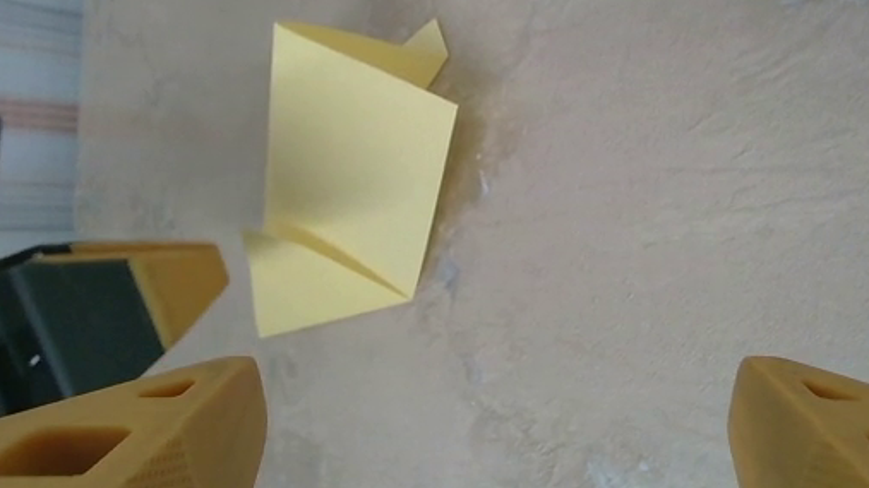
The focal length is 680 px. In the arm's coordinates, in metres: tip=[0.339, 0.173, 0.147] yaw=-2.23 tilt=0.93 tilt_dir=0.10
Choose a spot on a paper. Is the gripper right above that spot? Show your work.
Paper: at (357, 124)
Spot straight below the gripper: (820, 317)
Offset right in the picture ≈ -0.176 m
Offset up in the picture ≈ 0.074 m
Picture right, in the arm's axes = (cos(yaw), sin(yaw)) = (cos(-2.23), sin(-2.23)) = (-0.612, -0.790)
Picture up, in the arm's axes = (-sin(yaw), cos(yaw)) = (0.790, -0.612)
Move = offset right · picture right + offset up · picture up = -0.176 · (-0.612, -0.790) + 0.074 · (0.790, -0.612) = (0.166, 0.094) m
Goal = tip + move = (0.339, 0.173) + (0.166, 0.094) = (0.505, 0.267) m
Length of the move = √(0.166² + 0.094²) = 0.191 m
Lined up (within 0.02 m)? 0.191 ≥ 0.02, so no
